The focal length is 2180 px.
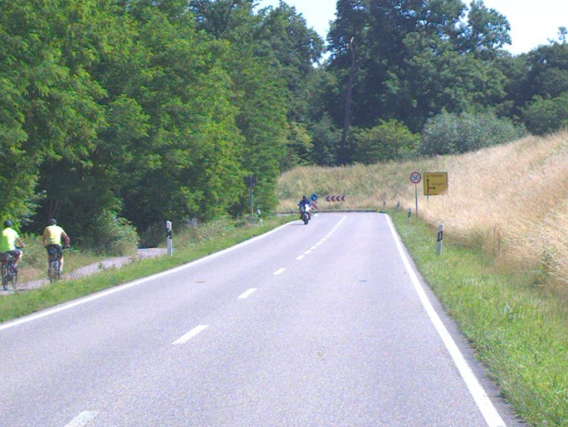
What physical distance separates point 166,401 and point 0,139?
42.6 m

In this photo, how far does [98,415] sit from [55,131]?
142 ft

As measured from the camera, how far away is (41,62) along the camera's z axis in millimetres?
54452

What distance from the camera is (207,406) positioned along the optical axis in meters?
16.7

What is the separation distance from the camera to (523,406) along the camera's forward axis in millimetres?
16583

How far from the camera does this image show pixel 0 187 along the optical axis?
60.5 metres

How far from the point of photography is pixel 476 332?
25.7 meters

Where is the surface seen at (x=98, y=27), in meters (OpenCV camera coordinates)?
(-5.10, -5.07, 60.14)

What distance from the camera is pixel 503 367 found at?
806 inches

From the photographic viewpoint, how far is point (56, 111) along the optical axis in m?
62.9

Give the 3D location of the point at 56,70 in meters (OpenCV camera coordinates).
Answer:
(-5.63, -3.50, 53.97)

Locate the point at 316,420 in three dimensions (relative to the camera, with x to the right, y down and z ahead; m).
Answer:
(0.23, 1.47, 15.55)

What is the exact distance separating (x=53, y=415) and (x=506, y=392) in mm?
3942

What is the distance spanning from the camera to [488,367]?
2051 centimetres

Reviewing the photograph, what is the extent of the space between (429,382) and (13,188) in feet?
138

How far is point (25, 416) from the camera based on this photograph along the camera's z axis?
15928 mm
